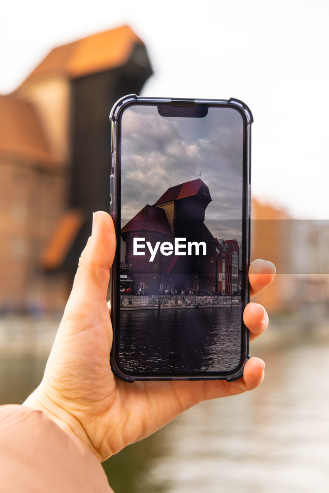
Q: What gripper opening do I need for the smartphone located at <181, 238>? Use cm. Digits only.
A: 7
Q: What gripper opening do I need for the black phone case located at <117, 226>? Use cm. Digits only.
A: 7
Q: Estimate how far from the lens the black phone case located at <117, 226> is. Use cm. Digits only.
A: 38
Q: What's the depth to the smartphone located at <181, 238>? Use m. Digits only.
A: 0.38
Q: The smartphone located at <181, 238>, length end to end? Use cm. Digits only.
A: 15
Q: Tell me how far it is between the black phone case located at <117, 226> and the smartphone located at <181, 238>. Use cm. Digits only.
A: 3
